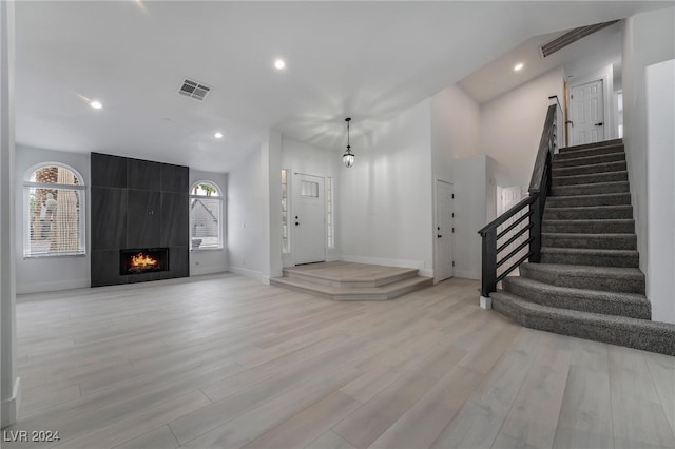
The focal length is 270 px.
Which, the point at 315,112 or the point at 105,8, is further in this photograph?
the point at 315,112

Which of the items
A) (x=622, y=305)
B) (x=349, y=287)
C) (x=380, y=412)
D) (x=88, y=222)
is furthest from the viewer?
(x=88, y=222)

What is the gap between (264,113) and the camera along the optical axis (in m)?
5.00

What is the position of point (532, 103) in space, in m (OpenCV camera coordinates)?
(4.88, -3.03, 6.67)

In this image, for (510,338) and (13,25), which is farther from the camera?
(510,338)

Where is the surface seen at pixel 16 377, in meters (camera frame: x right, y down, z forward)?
(-2.09, 1.00, 1.73)

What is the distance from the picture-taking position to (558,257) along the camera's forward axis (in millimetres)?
3582

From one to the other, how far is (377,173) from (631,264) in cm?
441

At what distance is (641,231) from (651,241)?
65cm

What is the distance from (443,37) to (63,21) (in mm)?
4524

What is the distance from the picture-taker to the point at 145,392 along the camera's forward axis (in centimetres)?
189

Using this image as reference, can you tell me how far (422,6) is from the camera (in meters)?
3.14

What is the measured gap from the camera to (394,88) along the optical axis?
188 inches

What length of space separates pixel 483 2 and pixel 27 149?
26.4 feet

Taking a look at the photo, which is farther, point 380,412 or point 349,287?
point 349,287

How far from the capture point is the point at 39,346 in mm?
2697

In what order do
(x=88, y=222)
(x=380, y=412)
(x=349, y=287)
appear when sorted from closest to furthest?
(x=380, y=412) → (x=349, y=287) → (x=88, y=222)

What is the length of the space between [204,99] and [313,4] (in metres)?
2.46

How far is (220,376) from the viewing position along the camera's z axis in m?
2.08

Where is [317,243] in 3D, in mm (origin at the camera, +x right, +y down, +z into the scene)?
(-490, 490, 6684)

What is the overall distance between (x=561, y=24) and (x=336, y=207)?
5175mm

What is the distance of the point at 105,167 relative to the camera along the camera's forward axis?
225 inches

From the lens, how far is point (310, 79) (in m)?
4.21
